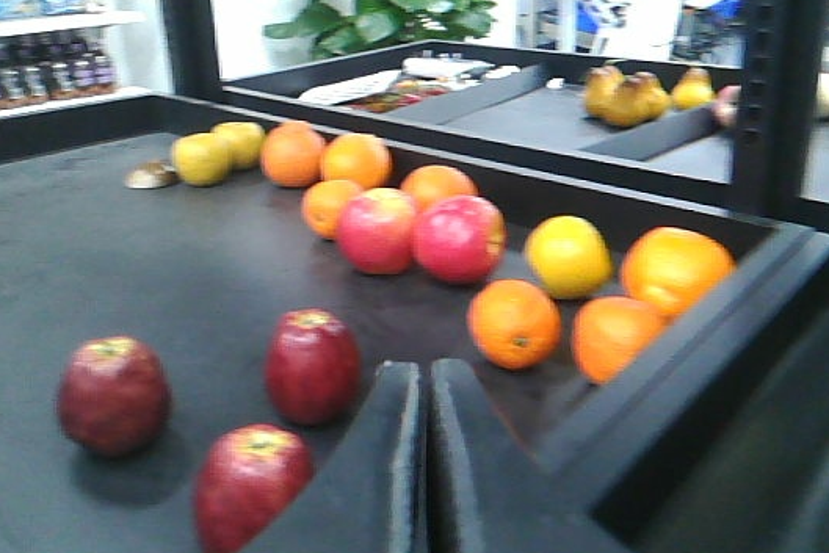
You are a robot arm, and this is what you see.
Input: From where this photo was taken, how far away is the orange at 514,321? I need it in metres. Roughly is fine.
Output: 0.63 m
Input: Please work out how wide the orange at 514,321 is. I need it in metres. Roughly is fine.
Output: 0.07 m
